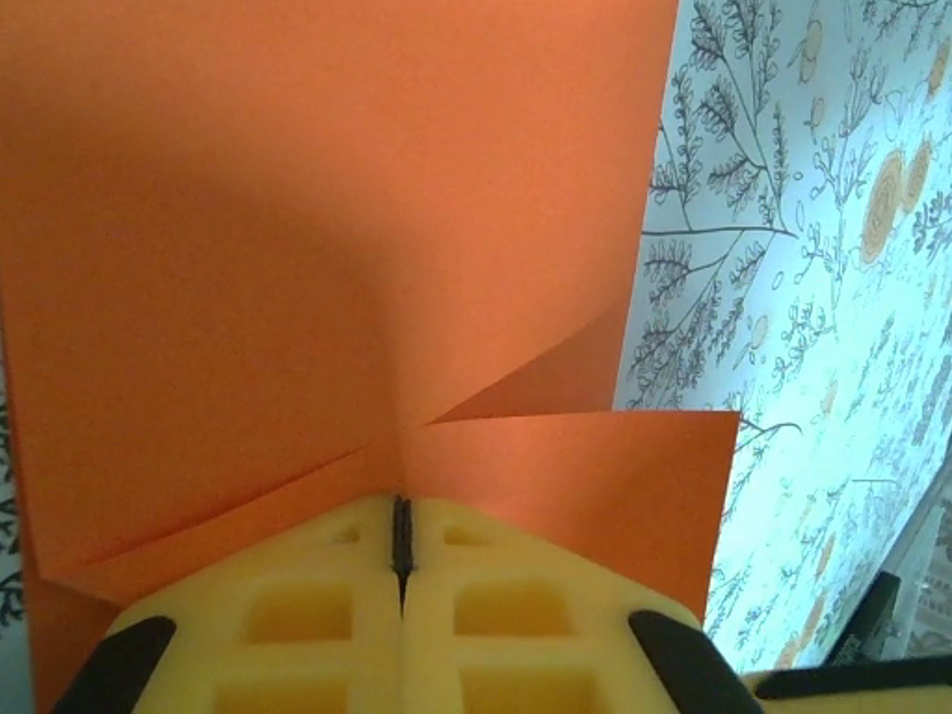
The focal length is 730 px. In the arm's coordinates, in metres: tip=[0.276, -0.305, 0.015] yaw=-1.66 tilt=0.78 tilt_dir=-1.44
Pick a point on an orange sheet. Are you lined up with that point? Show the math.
Orange sheet: pixel (324, 77)
Where the gripper would land, going straight down: (388, 526)
Gap right in the picture: about -0.009 m
Gap up in the picture: about 0.057 m
Picture right, in the arm's axes = (cos(yaw), sin(yaw)) = (cos(-1.66), sin(-1.66)) = (-0.089, -0.996)
Picture up, in the arm's axes = (-sin(yaw), cos(yaw)) = (0.996, -0.089)
Move = gap right * picture right + gap up * picture up = -0.009 * (-0.089, -0.996) + 0.057 * (0.996, -0.089) = (0.058, 0.004) m
Goal = tip + move = (0.276, -0.305) + (0.058, 0.004) = (0.334, -0.301) m
Length of the move = sqrt(0.058^2 + 0.004^2) = 0.058 m
Lined up (within 0.02 m)? 0.058 >= 0.02, so no
